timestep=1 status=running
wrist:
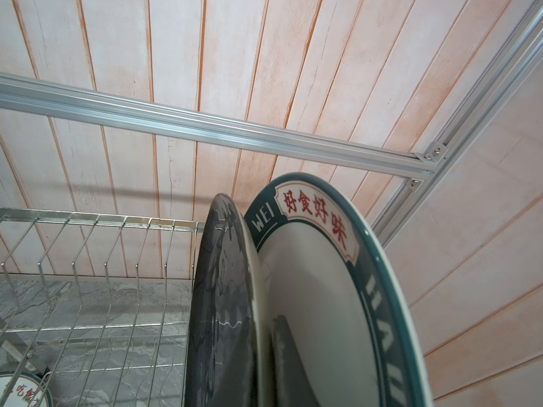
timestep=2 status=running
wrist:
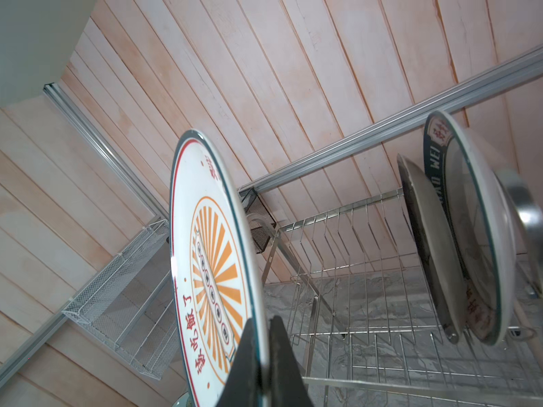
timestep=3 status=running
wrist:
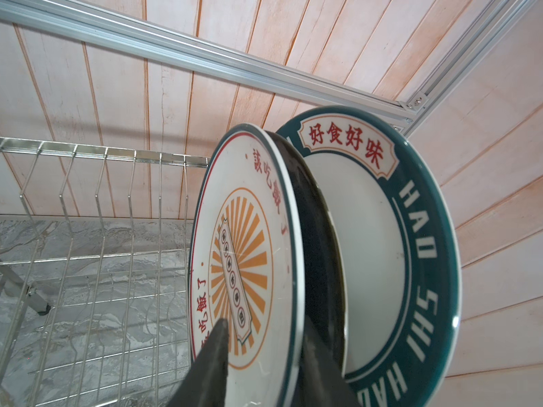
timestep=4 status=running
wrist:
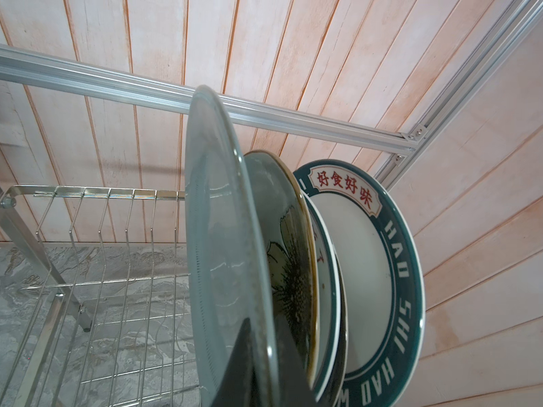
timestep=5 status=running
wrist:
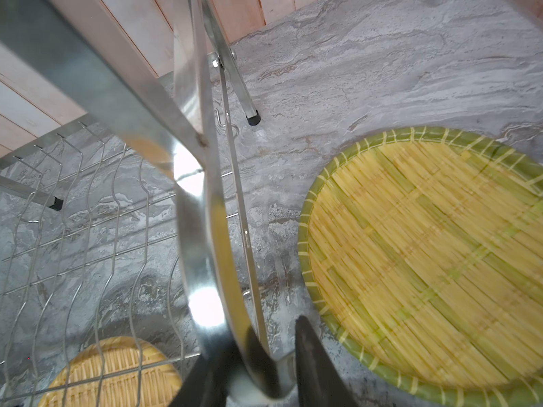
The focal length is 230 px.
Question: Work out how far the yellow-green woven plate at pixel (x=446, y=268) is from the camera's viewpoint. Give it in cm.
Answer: Estimated at 16.7 cm.

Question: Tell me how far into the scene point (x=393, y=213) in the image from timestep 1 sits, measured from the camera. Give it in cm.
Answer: 50.3 cm from the camera.

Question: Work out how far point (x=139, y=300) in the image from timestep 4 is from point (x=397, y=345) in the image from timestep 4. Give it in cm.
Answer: The distance is about 50.2 cm.

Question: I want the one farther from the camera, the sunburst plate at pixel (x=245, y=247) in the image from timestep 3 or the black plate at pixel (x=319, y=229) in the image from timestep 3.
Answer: The sunburst plate is farther.

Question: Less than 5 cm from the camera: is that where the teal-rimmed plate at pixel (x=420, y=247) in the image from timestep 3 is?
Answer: No.

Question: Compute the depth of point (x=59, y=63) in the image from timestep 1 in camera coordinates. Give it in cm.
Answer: It's about 28.1 cm away.

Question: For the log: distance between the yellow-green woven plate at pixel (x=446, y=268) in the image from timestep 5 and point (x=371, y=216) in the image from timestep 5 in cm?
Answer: Around 5.8 cm.

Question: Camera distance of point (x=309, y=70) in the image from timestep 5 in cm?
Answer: Roughly 28.2 cm.

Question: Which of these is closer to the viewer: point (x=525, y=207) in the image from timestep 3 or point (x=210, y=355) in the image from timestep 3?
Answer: The nearer one is point (x=210, y=355) in the image from timestep 3.

